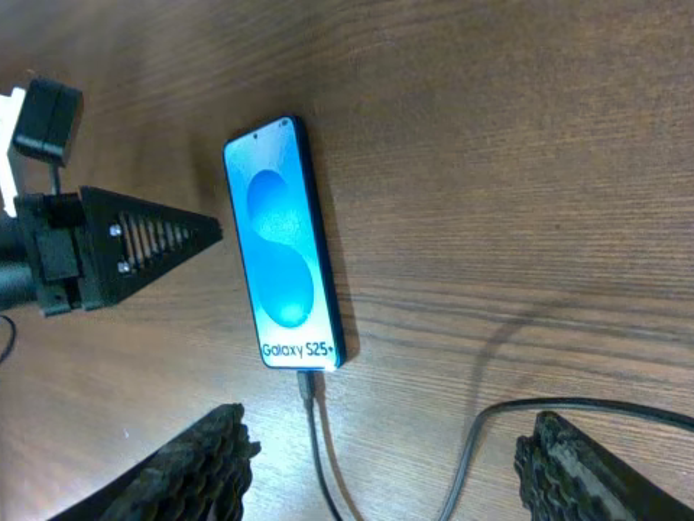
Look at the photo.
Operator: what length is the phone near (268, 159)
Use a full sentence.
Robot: Based on the photo, the length of the phone near (268, 159) is estimated at 15.8 cm.
